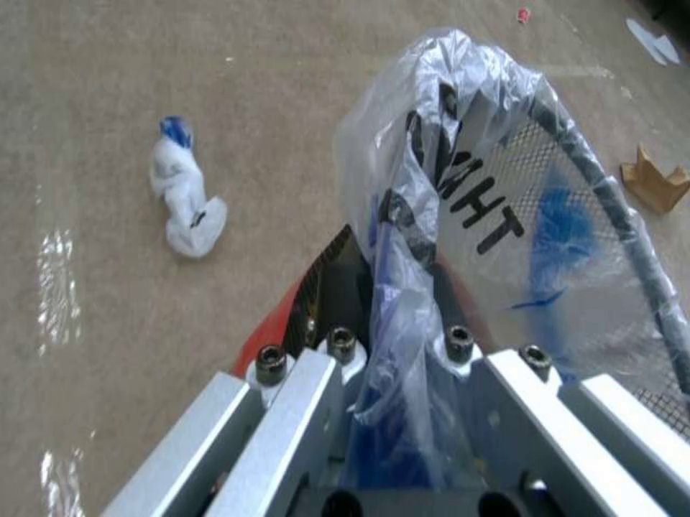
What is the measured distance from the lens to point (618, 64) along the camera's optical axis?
139.5 cm

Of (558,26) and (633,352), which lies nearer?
(633,352)

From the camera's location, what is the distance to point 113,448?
13.67 inches

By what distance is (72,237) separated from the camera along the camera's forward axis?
0.421 metres

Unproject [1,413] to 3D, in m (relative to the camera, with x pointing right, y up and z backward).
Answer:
(-0.328, -0.111, -0.331)

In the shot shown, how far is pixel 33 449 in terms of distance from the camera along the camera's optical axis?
0.327 metres

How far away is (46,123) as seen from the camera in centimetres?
47.4

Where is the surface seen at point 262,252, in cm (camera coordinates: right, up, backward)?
(-11.8, 0.5, -49.9)

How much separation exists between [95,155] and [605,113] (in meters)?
1.389

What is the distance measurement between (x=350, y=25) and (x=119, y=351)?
726mm

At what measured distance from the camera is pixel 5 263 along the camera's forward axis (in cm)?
38.6

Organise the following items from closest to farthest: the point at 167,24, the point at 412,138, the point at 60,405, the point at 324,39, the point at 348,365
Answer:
the point at 348,365 < the point at 412,138 < the point at 60,405 < the point at 167,24 < the point at 324,39

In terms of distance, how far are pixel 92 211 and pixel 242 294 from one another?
204 millimetres

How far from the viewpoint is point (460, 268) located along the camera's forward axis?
8.23 inches

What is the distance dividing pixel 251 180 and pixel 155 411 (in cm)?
28.2

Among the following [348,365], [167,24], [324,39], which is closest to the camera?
[348,365]

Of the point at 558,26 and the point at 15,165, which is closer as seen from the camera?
the point at 15,165

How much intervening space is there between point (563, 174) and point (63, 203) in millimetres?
532

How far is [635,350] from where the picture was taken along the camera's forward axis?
0.605 ft

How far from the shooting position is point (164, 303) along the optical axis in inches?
16.68

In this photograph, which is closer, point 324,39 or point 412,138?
point 412,138

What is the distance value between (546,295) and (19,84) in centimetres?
66.8

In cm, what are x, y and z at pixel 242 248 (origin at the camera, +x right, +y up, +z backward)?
(-14.5, 0.9, -49.1)
